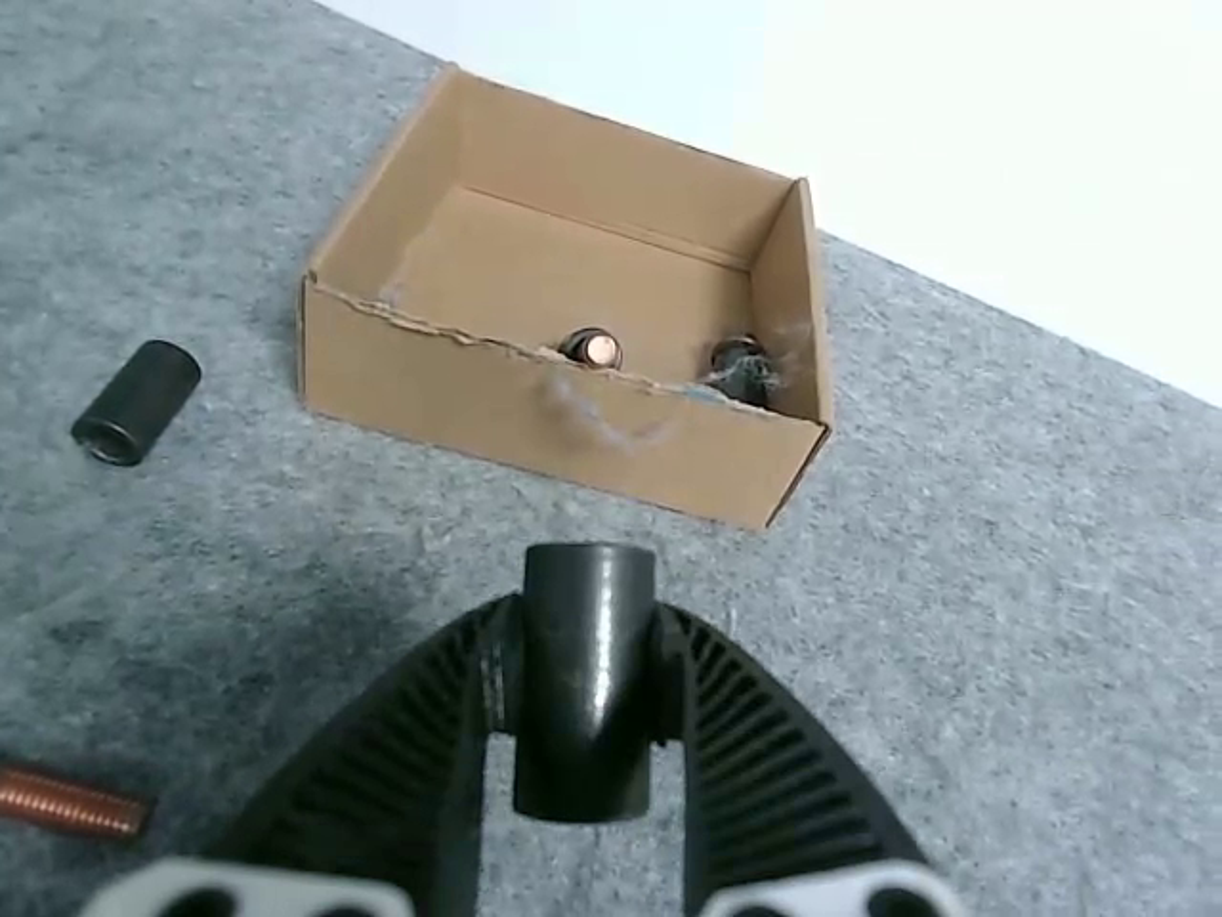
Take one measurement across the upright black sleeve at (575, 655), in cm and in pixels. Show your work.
Real span ≈ 3.7 cm
Edges: (575, 543), (575, 822)
Span in the image = 822 − 543 = 279 px
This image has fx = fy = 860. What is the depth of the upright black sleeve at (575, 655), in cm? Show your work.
Distance = focal length × real span ÷ span in the image = 860 × 3.7 ÷ 279 = 11.4 cm
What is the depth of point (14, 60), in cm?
34.3
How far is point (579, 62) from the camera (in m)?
0.433
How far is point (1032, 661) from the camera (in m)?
0.272
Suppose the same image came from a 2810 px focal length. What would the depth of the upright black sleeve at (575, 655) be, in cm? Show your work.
Distance = focal length × real span ÷ span in the image = 2810 × 3.7 ÷ 279 = 37.3 cm
